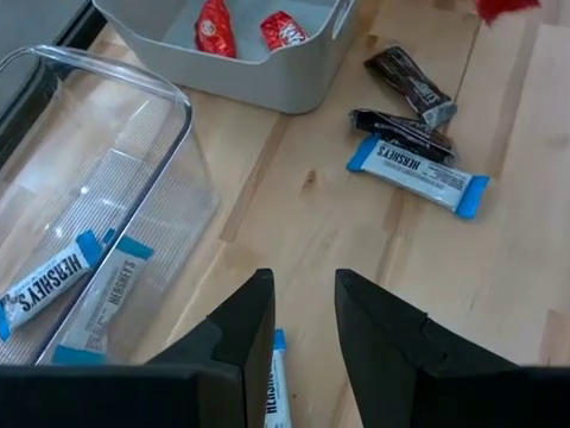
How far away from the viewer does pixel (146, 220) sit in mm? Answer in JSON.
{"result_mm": 296}
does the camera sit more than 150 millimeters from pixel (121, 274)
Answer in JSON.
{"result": true}
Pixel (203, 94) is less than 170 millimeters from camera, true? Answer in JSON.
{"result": false}
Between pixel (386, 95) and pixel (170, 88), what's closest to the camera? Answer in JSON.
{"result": "pixel (170, 88)"}
